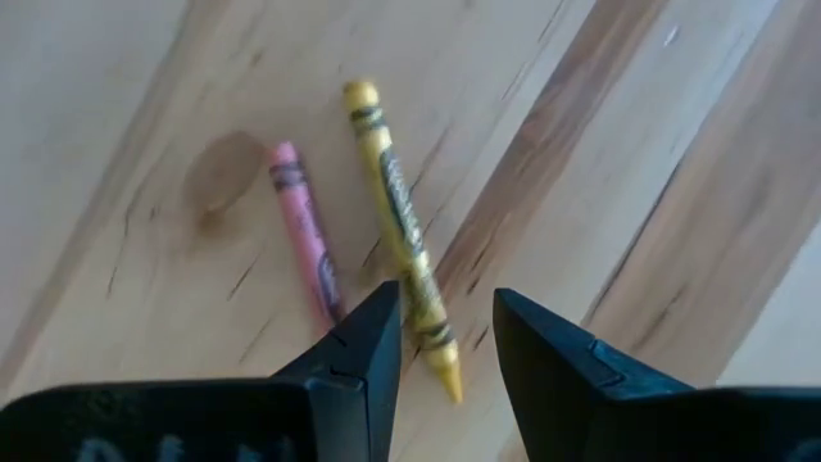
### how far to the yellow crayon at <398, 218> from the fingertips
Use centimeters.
Roughly 2.9 centimetres

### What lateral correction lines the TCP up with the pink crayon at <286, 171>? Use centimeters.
4.7 centimetres left

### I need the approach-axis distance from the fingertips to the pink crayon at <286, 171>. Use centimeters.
Roughly 1.9 centimetres

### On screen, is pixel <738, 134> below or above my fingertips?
Above

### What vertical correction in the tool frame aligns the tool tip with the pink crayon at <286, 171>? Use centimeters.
3.1 centimetres up

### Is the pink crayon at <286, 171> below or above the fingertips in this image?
Above

